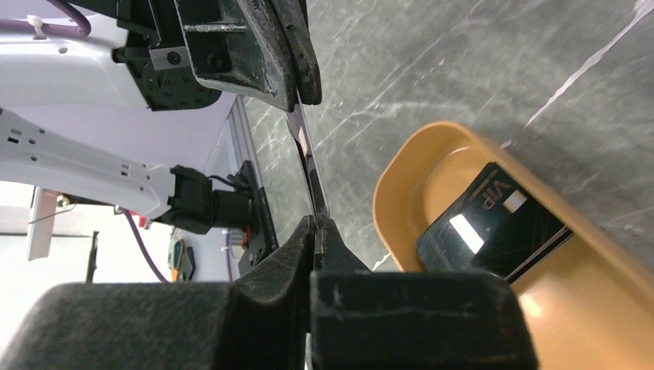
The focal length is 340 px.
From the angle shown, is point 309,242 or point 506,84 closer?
point 309,242

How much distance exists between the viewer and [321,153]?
427 millimetres

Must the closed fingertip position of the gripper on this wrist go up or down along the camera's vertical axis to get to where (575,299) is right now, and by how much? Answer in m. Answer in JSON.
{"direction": "down", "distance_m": 0.047}

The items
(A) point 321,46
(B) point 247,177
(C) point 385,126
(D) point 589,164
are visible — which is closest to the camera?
(D) point 589,164

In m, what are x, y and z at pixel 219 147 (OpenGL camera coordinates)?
(-0.266, 0.084, -0.781)

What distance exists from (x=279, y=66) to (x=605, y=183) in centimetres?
19.2

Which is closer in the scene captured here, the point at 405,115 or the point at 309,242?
the point at 309,242

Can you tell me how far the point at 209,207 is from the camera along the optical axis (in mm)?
505

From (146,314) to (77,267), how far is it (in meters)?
3.560

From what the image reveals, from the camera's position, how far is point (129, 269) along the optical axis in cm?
284.2

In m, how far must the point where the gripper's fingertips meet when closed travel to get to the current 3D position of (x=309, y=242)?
0.040

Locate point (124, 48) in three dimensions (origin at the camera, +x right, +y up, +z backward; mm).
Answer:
(-149, 96, -236)

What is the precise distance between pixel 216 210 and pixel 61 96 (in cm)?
28.1

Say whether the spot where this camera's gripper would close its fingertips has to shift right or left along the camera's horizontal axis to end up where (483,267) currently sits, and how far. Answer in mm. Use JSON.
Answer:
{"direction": "right", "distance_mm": 97}

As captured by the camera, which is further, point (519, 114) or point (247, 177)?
point (247, 177)

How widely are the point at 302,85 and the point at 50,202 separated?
3.757 feet

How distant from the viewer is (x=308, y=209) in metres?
0.434

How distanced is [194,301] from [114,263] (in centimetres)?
342.9

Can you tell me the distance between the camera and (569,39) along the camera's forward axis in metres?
0.211

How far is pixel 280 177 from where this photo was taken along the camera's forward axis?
1.676ft

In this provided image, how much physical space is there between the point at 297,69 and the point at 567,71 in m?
0.196

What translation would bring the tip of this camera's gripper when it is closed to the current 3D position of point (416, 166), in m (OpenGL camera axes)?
(0.072, 0.032, -0.120)

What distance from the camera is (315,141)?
443mm

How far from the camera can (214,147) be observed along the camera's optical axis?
812mm

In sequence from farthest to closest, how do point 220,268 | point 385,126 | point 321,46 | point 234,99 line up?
point 234,99 > point 220,268 > point 321,46 > point 385,126

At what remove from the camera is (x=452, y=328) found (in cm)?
3.0

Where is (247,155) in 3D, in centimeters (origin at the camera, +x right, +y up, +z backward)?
(-16.0, 5.3, -63.1)
